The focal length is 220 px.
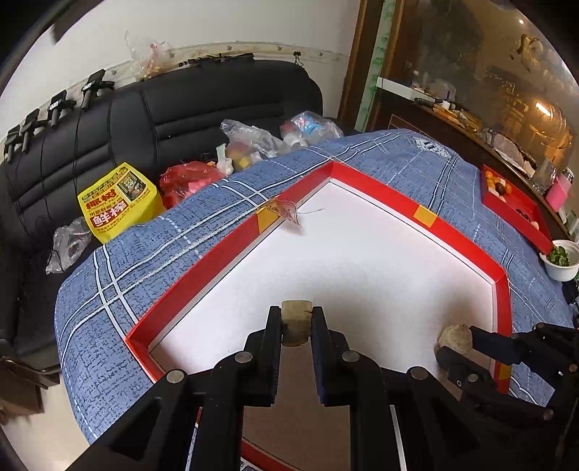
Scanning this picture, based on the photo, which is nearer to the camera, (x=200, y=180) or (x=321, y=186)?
(x=321, y=186)

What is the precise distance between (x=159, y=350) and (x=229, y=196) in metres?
0.150

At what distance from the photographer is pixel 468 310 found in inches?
6.51

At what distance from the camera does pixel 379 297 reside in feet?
0.537

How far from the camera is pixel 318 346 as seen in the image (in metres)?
0.089

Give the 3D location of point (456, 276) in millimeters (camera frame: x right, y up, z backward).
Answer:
(178, -21, -190)

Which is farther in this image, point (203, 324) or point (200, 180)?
point (200, 180)

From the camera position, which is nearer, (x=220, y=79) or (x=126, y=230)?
(x=126, y=230)

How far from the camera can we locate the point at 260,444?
9.3cm

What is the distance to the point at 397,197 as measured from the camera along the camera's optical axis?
0.222 metres

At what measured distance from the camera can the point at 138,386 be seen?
0.315 ft

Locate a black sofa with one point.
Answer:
(108, 137)

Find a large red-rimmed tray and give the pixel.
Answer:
[231, 249]

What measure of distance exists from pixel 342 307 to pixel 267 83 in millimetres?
1102

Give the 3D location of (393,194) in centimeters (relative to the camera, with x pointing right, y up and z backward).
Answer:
(11.5, 7.0, -22.3)

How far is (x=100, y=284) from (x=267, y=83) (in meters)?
1.098

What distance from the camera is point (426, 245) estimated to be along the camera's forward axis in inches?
8.28

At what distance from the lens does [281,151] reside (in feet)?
2.459

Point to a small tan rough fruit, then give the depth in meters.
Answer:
(297,320), 0.111 meters

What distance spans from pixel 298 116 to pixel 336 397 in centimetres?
94.8
